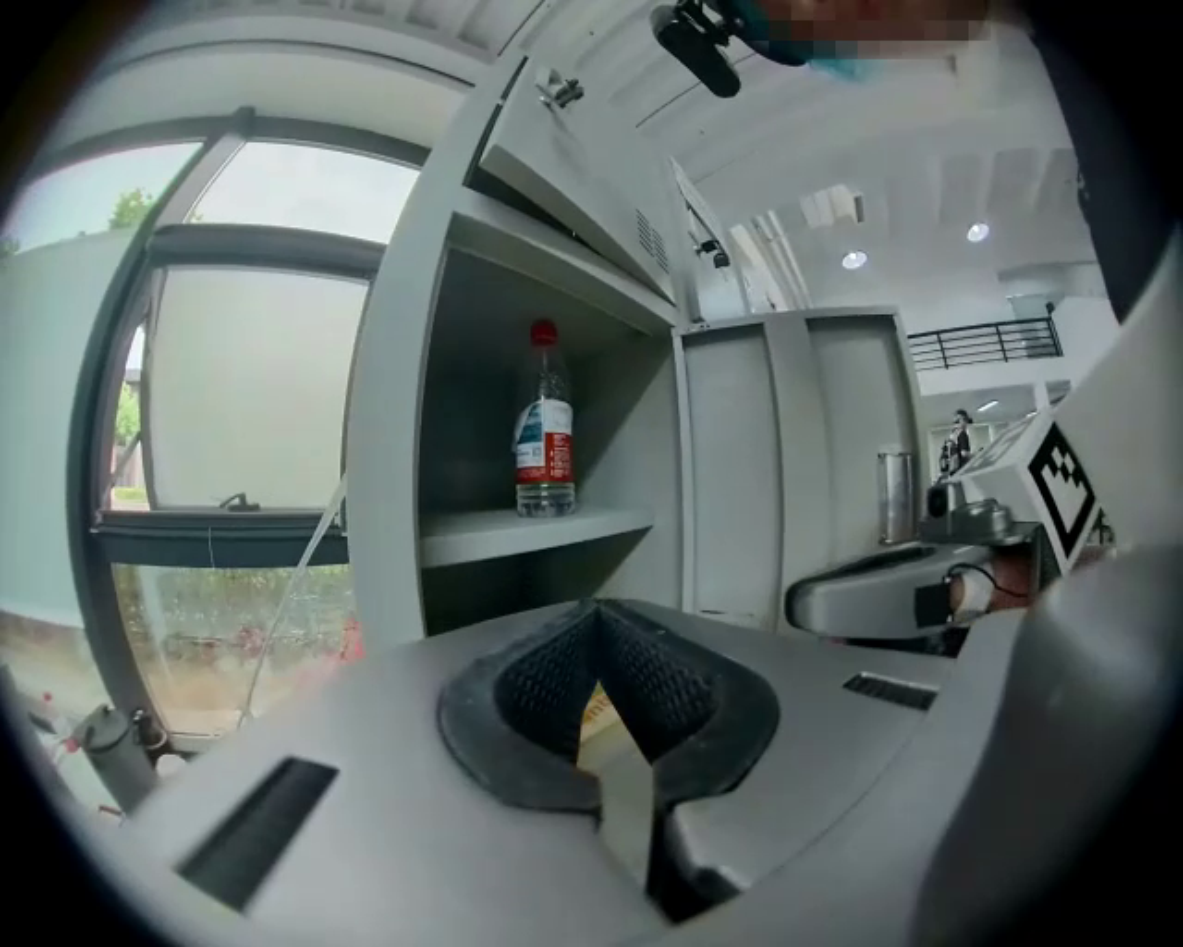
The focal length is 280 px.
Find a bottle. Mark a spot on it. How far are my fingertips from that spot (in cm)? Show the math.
Where the fingertips would meet: pixel (611, 598), depth ≈ 11.0 cm
Bottle: pixel (544, 455), depth ≈ 27.0 cm
Forward = object depth - fingertip depth = 27.0 - 11.0 = 16.0 cm
Right of the fingertips ≈ -5.5 cm
Down from the fingertips ≈ -6.8 cm
Distance = √(forward² + right² + down²) = √(16.0² + (-5.5)² + (-6.8)²) = 18.2 cm
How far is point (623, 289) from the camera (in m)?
0.236
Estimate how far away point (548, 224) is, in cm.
17.9
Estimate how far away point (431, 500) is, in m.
0.458
